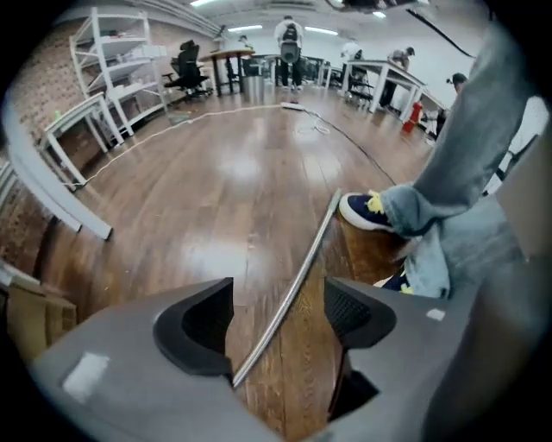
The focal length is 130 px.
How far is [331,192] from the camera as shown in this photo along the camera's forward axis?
1.256 ft

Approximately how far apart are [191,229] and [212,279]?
14.5 cm

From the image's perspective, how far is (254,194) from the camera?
367mm

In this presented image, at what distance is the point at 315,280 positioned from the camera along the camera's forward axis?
24.8 cm

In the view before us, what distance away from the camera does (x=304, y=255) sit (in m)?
0.28

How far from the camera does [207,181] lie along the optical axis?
395 millimetres

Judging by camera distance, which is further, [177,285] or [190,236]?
[190,236]

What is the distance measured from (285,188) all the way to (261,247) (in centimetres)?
19.2

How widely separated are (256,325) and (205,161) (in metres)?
0.56

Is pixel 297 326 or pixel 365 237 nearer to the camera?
pixel 297 326

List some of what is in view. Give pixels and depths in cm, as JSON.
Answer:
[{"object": "handle", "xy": [297, 277], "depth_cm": 24.8}]

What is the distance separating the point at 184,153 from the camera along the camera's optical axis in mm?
507

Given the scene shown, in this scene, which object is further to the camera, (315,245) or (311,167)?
(311,167)

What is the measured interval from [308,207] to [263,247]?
0.532ft

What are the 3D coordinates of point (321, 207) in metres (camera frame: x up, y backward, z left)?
(0.031, -0.350, -0.123)

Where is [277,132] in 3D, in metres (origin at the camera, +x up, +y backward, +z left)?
(0.449, -0.605, -0.002)

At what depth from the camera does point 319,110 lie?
926mm

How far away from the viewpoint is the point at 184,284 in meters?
0.23
